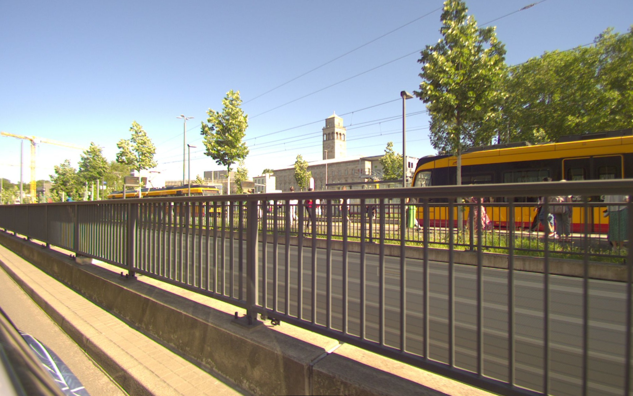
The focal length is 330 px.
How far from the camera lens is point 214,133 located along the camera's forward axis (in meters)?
15.1

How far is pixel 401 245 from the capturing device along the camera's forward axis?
8109 millimetres

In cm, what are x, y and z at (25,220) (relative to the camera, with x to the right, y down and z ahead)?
(-784, 63, 903)

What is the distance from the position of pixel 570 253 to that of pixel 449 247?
92.9 inches

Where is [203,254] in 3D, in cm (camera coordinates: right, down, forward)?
(-438, 229, 1336)

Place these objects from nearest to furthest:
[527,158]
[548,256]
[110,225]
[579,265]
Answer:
1. [110,225]
2. [579,265]
3. [548,256]
4. [527,158]

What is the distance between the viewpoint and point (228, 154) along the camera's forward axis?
566 inches

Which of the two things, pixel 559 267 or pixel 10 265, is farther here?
pixel 10 265

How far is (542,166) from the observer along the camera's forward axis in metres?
11.3

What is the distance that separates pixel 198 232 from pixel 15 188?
86.7 meters

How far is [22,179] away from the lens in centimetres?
6360

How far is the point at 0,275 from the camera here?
7082mm

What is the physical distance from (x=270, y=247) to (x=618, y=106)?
3401 cm

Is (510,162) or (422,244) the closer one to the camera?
(422,244)

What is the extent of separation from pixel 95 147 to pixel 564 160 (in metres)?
31.8

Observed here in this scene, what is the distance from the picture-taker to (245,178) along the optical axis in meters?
40.5

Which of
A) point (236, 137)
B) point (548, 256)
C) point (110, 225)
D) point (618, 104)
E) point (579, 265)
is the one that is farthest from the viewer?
point (618, 104)

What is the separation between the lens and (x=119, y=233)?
4338mm

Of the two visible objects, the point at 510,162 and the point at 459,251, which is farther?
the point at 510,162

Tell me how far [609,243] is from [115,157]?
23684 millimetres

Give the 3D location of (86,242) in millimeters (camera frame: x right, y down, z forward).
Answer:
(-3664, 712, 5349)

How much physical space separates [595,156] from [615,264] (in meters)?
6.83

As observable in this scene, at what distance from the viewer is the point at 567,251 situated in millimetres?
6775
